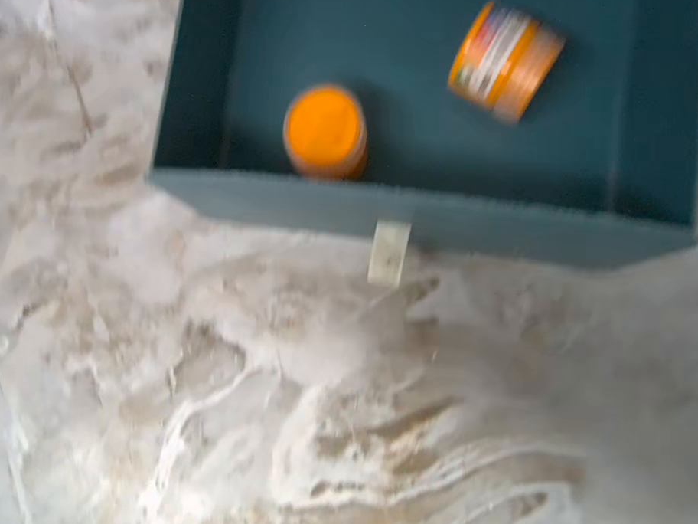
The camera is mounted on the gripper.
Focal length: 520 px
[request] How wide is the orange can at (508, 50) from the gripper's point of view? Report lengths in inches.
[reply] 1.4 inches.
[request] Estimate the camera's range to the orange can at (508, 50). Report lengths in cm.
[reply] 20.7 centimeters.
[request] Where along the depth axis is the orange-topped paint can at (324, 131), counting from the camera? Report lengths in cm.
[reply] 20.8 centimeters.
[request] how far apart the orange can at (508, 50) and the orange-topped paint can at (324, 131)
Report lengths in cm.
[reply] 8.0 centimeters.
